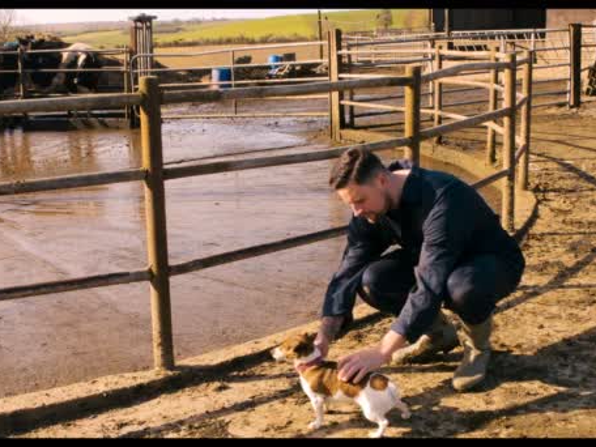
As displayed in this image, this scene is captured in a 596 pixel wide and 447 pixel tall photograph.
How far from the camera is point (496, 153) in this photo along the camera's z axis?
911 cm

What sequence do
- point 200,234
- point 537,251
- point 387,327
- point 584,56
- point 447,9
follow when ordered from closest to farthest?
point 387,327
point 537,251
point 200,234
point 584,56
point 447,9

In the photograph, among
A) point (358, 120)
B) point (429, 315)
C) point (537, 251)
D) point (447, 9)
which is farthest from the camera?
point (447, 9)

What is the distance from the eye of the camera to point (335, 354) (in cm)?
389

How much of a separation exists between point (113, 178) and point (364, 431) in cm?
143

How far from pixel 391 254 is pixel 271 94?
1095 mm

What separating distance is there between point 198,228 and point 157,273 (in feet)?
10.3

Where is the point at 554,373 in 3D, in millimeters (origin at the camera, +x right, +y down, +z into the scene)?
(1011, 589, 3551)

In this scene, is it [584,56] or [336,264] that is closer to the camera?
[336,264]

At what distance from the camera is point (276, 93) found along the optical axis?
4.16 meters

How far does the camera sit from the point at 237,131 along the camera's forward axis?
1387 centimetres

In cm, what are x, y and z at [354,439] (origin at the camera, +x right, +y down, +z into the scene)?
(19, 72, 298)

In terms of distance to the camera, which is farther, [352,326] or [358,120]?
[358,120]

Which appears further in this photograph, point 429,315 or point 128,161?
point 128,161

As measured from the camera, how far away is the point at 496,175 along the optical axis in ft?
19.0

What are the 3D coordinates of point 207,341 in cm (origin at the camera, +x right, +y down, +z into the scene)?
(-45, 59, 445)

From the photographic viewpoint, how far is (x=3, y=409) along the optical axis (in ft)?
10.9

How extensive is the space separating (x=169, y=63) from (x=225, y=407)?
40889mm

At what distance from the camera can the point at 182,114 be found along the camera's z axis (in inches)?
690

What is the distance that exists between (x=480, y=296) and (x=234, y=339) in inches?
63.4

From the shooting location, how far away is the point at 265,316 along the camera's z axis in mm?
4787

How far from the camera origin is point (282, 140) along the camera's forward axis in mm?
12373

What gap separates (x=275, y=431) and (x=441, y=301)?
0.73 metres
